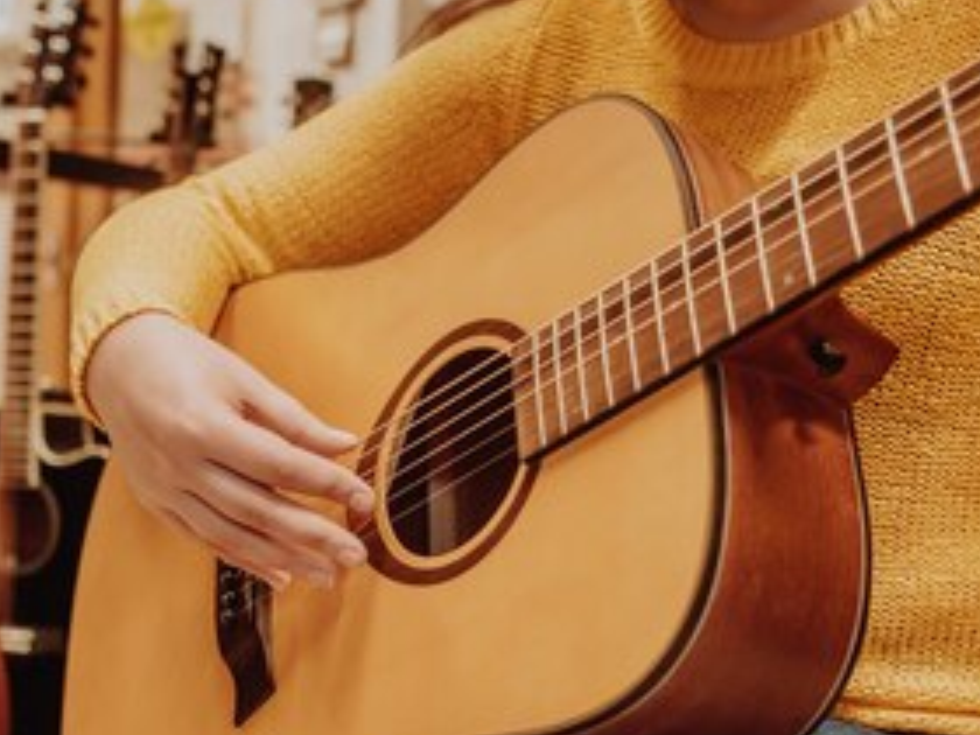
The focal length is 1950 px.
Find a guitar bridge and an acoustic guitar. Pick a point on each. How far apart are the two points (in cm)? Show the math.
Guitar bridge: at (243, 635), depth ≈ 116.8 cm
Acoustic guitar: at (36, 428), depth ≈ 244.4 cm
Offset in the image plane ≈ 53.2 cm
Depth offset = 244.4 - 116.8 = 127.6 cm
Straight-line distance = √(offset in the image plane² + depth offset²) = √(53.2² + 127.6²) = 138.2 cm
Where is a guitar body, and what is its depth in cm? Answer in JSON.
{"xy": [491, 610], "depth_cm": 98.8}
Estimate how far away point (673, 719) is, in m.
0.913
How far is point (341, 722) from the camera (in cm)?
105.3
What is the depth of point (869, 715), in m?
1.017
